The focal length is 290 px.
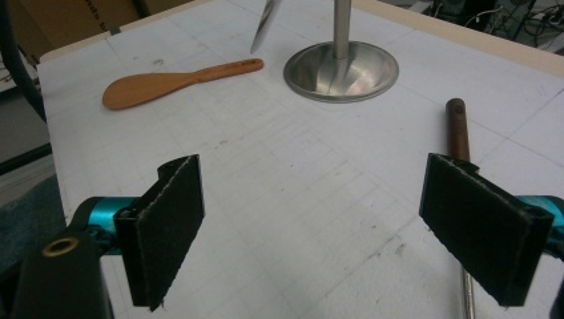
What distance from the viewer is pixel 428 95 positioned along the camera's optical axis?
0.326 m

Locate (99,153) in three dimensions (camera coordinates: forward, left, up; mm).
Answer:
(323, 205, 6)

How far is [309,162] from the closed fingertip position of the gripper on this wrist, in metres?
0.167

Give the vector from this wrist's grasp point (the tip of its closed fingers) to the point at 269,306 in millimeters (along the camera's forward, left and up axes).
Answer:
(84, 17, -94)

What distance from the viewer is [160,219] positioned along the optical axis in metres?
0.070

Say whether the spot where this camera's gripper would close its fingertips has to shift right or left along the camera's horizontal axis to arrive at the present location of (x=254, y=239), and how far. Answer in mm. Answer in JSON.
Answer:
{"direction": "left", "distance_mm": 31}

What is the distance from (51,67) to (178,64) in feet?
0.784

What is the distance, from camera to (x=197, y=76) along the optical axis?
0.396 meters

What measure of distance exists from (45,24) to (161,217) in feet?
5.079

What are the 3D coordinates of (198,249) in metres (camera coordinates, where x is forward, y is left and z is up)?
(0.231, 0.066, -0.072)

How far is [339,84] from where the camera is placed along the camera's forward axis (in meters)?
0.344

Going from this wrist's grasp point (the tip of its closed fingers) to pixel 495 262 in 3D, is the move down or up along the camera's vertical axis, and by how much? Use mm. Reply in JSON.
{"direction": "down", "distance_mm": 18}

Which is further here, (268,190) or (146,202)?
(268,190)

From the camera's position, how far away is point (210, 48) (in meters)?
0.464

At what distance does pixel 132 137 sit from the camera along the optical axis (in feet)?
1.101

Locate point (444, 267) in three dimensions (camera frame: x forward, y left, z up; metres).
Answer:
(0.200, -0.113, -0.076)

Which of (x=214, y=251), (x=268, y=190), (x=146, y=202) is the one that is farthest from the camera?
(x=268, y=190)

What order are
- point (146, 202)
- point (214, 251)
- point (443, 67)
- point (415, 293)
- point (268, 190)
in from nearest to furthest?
point (146, 202) → point (415, 293) → point (214, 251) → point (268, 190) → point (443, 67)

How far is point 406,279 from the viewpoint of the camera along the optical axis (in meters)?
0.197

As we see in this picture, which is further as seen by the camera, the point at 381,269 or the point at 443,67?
the point at 443,67

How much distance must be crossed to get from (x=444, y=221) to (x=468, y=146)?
0.204 meters

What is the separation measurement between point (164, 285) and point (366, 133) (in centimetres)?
26.0

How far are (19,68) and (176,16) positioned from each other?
0.281 metres

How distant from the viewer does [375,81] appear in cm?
34.4

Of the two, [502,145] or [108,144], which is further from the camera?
[108,144]

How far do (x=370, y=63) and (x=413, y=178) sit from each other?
18.0 centimetres

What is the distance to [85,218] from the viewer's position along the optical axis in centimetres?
6.7
